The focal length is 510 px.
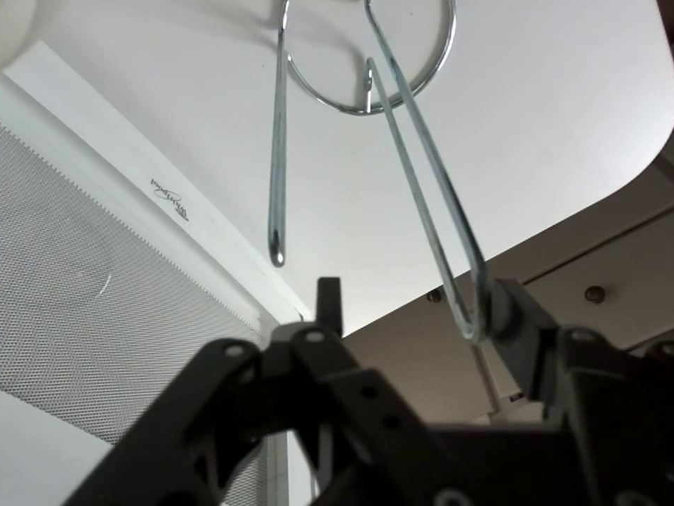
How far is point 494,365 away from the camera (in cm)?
87.6

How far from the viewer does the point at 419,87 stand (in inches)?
15.77

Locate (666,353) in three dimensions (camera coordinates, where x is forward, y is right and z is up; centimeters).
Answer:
(11.8, 7.4, -2.3)

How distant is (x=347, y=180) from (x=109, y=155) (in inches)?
7.65

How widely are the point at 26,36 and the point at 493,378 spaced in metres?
0.860

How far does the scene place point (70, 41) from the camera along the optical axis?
348 millimetres

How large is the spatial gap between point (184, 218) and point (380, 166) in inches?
6.72

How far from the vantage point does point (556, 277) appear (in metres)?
0.871

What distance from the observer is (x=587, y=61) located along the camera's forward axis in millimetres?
399

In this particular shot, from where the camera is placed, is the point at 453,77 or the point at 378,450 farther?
the point at 453,77

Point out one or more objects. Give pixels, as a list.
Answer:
- silver wire kitchen paper stand [279,169]

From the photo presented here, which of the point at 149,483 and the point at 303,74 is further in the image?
the point at 303,74

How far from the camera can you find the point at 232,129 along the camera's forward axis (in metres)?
0.408

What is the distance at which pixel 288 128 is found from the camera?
41.4 centimetres

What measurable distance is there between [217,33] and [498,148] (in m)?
0.245

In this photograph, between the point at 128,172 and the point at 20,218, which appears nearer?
the point at 20,218

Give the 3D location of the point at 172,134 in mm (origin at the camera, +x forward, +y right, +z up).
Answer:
(401, -129, 93)

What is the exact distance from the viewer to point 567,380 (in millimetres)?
102
